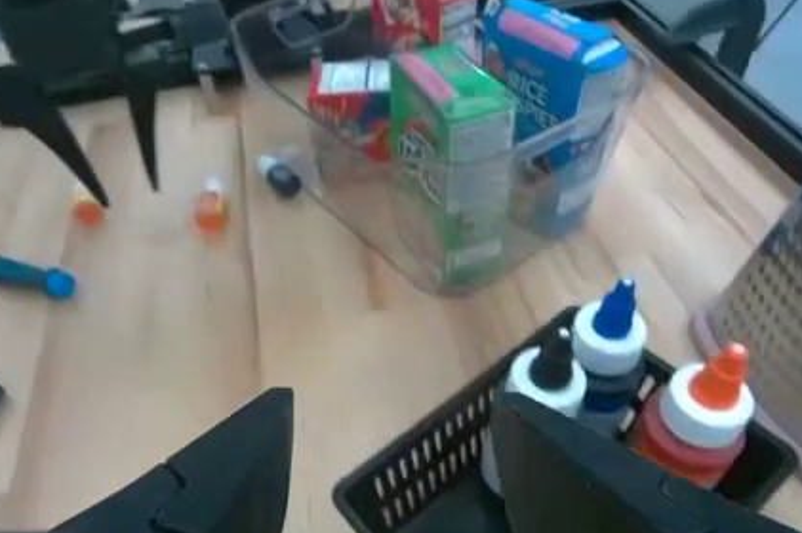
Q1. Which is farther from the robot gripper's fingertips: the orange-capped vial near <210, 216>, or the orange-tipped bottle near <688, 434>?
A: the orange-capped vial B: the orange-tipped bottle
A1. A

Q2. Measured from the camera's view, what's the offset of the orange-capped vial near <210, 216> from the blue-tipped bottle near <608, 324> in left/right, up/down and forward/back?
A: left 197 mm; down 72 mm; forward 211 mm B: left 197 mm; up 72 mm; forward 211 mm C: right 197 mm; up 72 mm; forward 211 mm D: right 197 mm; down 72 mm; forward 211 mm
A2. B

